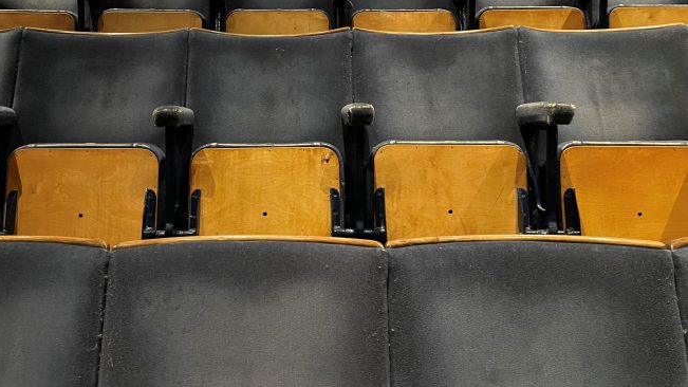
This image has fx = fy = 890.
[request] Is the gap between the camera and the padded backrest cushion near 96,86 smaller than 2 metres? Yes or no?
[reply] No.
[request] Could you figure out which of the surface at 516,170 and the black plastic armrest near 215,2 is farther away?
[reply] The black plastic armrest near 215,2.
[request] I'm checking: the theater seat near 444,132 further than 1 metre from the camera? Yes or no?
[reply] Yes.
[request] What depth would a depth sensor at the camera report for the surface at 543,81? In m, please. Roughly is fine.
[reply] 2.7 metres.
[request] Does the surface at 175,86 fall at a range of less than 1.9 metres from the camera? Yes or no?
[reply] No.
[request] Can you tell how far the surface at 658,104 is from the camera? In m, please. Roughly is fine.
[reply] 2.7 metres.
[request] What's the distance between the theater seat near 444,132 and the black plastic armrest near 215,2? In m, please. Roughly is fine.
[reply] 1.1 metres.
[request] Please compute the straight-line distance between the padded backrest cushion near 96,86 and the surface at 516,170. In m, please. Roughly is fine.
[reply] 1.3 metres.
